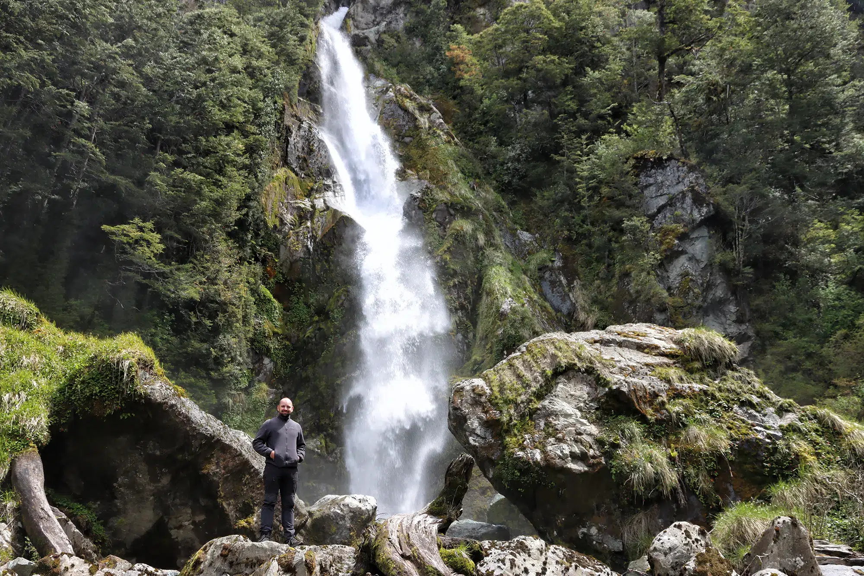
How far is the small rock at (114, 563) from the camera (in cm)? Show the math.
Edges: (97, 563), (131, 564)
Actual size: about 34.1 cm
Size in pixels = sqrt((131 - 97)^2 + (564 - 563)^2) = 34 px
Focal length: about 420 px
Distance = focal length * actual size / size in pixels = 420 * 34.1 / 34 = 421.2 cm
